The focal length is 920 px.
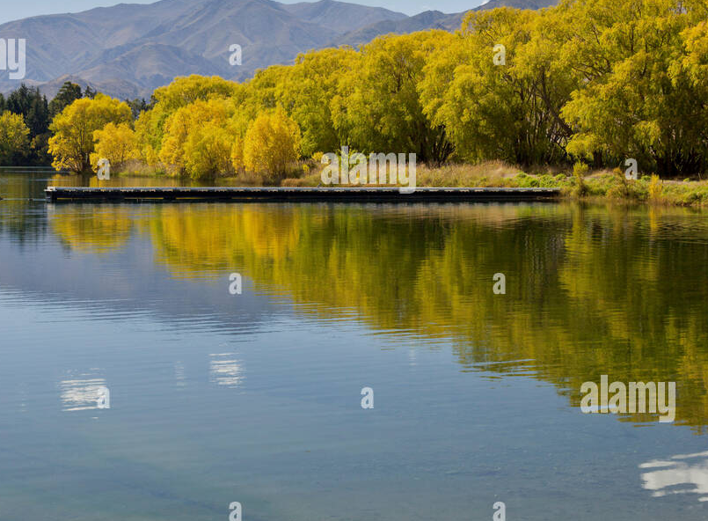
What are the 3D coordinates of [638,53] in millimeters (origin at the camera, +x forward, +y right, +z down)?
(63513, 19885, -14450)

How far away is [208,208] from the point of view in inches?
2328

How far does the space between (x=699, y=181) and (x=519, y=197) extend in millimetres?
12107

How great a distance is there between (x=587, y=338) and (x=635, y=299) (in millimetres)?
4925

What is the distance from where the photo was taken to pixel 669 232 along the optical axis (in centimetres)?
3835

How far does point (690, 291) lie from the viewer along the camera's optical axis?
22571 millimetres

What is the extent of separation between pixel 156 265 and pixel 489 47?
53507mm

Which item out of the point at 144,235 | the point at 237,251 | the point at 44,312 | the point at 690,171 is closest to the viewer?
the point at 44,312

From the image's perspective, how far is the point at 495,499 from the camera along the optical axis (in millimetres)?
9125

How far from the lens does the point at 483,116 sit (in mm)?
73831

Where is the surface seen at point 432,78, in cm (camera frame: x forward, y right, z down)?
(7800, 667, -1549)

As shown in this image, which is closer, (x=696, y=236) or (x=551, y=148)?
(x=696, y=236)

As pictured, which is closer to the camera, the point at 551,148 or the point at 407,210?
the point at 407,210

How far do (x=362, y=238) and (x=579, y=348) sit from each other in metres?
21.9

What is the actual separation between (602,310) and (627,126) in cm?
4797

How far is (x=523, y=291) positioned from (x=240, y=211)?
35.0 metres

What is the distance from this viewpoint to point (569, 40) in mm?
71732

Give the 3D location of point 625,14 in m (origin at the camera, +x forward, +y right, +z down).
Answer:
(67.81, 20.29, -18.34)

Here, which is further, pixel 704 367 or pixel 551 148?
pixel 551 148

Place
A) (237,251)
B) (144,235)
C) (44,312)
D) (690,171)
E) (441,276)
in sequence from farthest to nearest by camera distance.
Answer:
1. (690,171)
2. (144,235)
3. (237,251)
4. (441,276)
5. (44,312)

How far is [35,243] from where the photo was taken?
36.6 m

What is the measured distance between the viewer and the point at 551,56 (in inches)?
2830

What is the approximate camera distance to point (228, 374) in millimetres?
14546
